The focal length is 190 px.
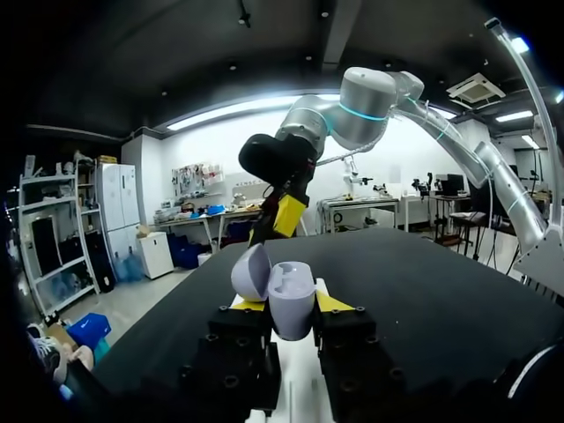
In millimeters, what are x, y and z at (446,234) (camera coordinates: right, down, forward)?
(2622, 225, 2431)

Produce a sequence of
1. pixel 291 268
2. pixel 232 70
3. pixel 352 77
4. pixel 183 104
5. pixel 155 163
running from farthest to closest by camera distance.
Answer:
1. pixel 155 163
2. pixel 183 104
3. pixel 232 70
4. pixel 352 77
5. pixel 291 268

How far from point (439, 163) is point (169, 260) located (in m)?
5.213

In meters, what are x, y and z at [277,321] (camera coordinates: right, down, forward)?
(-0.009, 0.052, 0.088)

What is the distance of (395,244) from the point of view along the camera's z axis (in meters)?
0.492

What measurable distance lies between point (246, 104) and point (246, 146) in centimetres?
290.2

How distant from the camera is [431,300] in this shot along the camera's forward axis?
0.701 feet

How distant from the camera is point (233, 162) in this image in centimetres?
304.8

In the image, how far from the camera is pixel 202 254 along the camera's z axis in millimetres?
2514

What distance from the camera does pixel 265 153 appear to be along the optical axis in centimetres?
25.1

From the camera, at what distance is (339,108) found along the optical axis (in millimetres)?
305

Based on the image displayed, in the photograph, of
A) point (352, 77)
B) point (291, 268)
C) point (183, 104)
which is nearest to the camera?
point (291, 268)

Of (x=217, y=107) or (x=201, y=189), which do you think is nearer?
(x=217, y=107)

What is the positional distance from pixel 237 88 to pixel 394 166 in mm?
2899

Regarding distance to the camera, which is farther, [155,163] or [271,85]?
[155,163]

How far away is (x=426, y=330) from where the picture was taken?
160 mm

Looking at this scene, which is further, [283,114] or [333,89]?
[283,114]

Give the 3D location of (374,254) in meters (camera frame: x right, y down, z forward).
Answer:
(0.207, 0.084, 0.446)

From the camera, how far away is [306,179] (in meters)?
0.216

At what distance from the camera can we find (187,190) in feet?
10.197

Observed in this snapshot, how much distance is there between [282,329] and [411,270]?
0.344m

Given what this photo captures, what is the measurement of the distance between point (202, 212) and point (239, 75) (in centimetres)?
246.1

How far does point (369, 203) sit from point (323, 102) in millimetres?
2136
